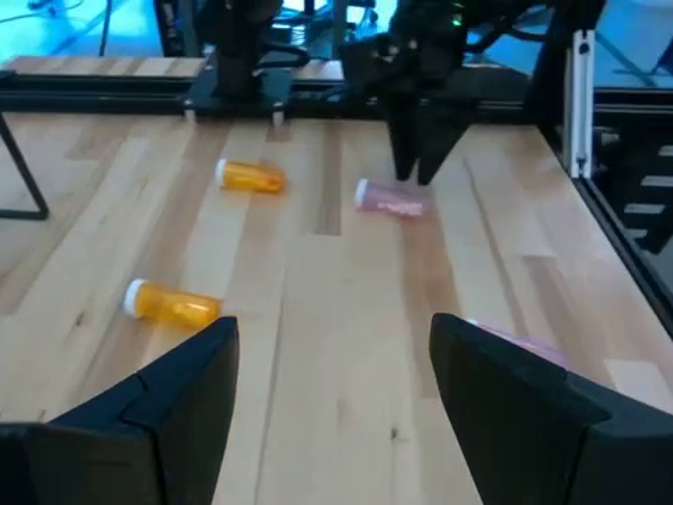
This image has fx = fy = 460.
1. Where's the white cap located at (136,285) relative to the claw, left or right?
Left, that's it.
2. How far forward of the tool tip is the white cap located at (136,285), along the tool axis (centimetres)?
It's 20.3 cm.
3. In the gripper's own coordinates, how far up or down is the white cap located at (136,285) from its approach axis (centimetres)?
The gripper should go 7.5 cm down.
